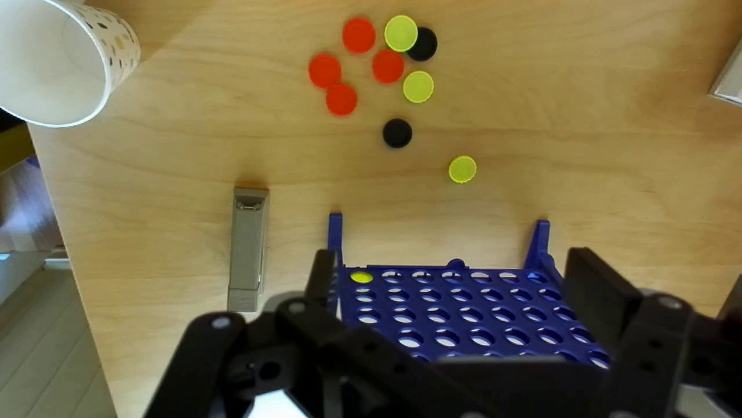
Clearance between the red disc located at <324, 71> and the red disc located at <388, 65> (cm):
3.3
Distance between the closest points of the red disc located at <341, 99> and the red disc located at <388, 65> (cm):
2.5
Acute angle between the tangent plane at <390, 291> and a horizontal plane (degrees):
89
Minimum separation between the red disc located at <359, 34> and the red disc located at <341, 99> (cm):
3.2
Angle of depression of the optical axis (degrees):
61
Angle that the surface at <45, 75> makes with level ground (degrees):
88
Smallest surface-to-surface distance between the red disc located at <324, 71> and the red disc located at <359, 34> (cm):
1.6
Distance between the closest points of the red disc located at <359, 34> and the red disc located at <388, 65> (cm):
1.0
